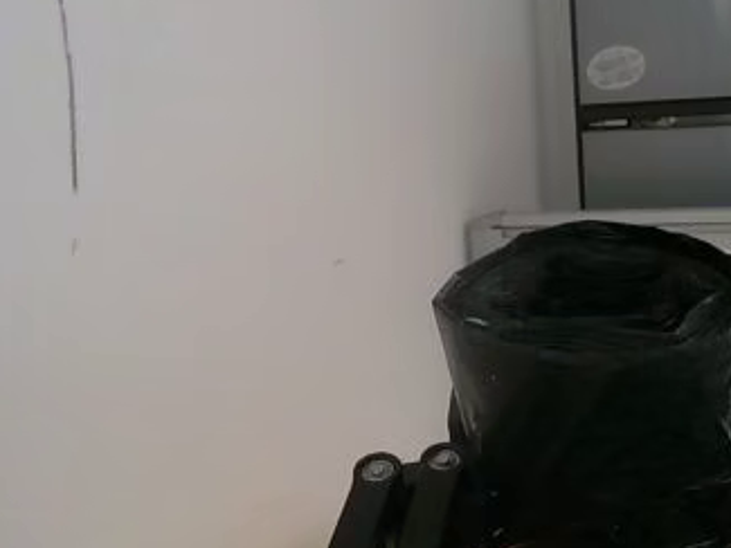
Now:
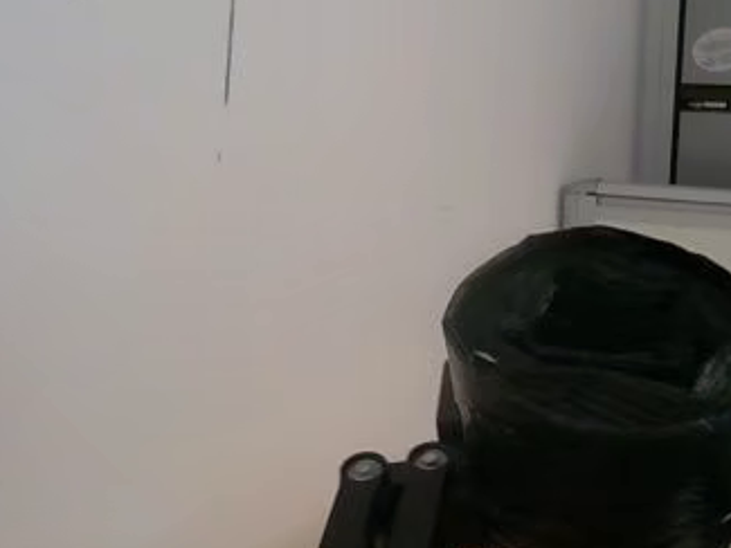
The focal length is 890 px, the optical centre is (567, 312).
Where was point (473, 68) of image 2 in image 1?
[355, 116]
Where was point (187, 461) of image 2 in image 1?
out of view
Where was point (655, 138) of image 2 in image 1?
[560, 163]
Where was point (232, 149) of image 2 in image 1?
[90, 233]
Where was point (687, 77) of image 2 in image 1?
[585, 98]
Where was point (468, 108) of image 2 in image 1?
[354, 158]
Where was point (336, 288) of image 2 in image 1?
[227, 360]
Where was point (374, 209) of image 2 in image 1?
[260, 274]
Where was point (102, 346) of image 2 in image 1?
out of view
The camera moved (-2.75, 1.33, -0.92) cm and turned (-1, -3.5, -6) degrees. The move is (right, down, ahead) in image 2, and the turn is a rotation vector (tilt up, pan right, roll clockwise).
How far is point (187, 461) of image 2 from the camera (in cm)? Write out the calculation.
Same point in image 1: out of view, so can't triangulate
Depth ≈ 43.4 cm
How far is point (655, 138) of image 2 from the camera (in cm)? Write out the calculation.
Same point in image 1: (560, 163)
Lens distortion: small
With the camera's turn undone = (560, 163) rotated by (1, 3.5, 6) degrees = (631, 150)
Shift in x = 631 − 655 = -24 px
Pixels from centre = 631 − 567 = 64 px
Depth = (focal length × move right − pixels from centre × move ahead) ÷ shift = (890 × (-2.75) − 64 × (-0.92)) ÷ (-24) = (-2447.5 − (-58.88)) ÷ (-24) = -2388.62 ÷ (-24) = 99.5 cm
